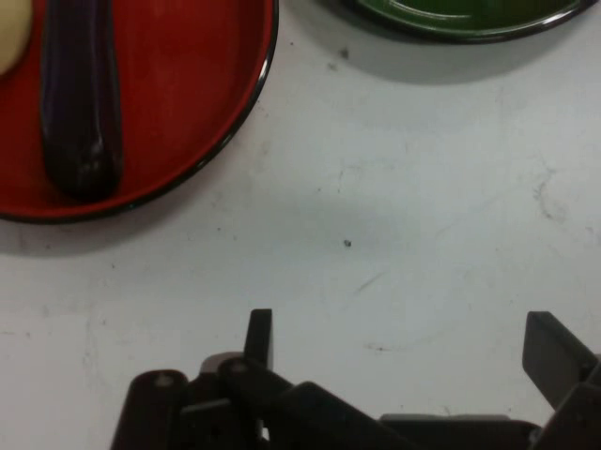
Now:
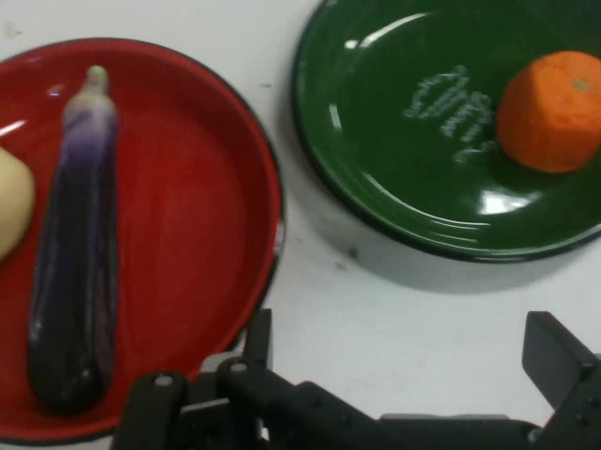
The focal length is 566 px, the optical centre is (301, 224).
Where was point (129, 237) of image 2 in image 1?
[125, 49]
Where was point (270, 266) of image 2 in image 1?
[265, 58]
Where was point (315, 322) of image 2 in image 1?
[310, 118]
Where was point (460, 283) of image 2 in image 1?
[446, 75]
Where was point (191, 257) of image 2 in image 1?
[187, 65]
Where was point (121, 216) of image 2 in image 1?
[115, 29]
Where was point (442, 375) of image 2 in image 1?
[429, 157]
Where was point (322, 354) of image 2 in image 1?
[318, 146]
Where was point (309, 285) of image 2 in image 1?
[303, 85]
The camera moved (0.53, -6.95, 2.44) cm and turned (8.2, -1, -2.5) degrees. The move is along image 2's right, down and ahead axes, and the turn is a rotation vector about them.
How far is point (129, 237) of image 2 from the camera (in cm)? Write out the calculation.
In image 1: (125, 49)
Lens distortion: small
Without the rotation = (125, 49) rotated by (-8.2, 1, 2.5) degrees = (147, 128)
Disparity in y = 128 - 237 = -109 px
Pixels from centre = 128 - 224 = -96 px
Depth = (focal length · move down - pixels from centre · move ahead) / disparity = (566 · (-6.95) - (-96) · 2.44) / (-109) = (-3933.7 - (-234.24)) / (-109) = -3699.46 / (-109) = 33.9 cm
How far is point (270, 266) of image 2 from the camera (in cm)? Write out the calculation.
In image 1: (265, 58)
Lens distortion: small
Without the rotation = (265, 58) rotated by (-8.2, 1, 2.5) degrees = (281, 142)
Disparity in y = 142 - 266 = -124 px
Pixels from centre = 142 - 224 = -82 px
Depth = (focal length · move down - pixels from centre · move ahead) / disparity = (566 · (-6.95) - (-82) · 2.44) / (-124) = (-3933.7 - (-200.08)) / (-124) = -3733.62 / (-124) = 30.1 cm
